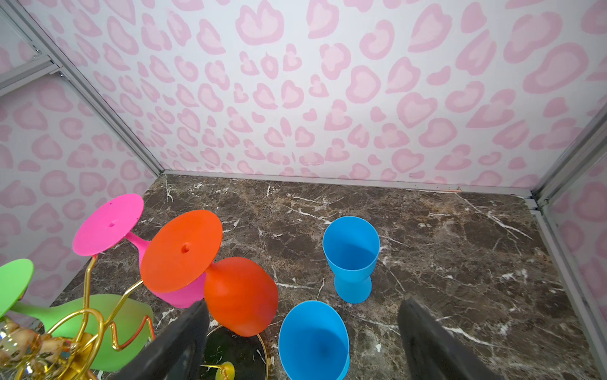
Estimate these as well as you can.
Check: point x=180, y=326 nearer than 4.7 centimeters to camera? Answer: no
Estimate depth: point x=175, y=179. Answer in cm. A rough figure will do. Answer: 78 centimeters
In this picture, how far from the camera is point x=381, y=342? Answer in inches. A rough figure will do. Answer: 14 inches
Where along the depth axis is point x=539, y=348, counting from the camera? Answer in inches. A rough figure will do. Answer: 13 inches
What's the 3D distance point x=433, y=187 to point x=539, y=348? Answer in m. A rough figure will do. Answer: 0.32 meters
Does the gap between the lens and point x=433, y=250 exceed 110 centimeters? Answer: no
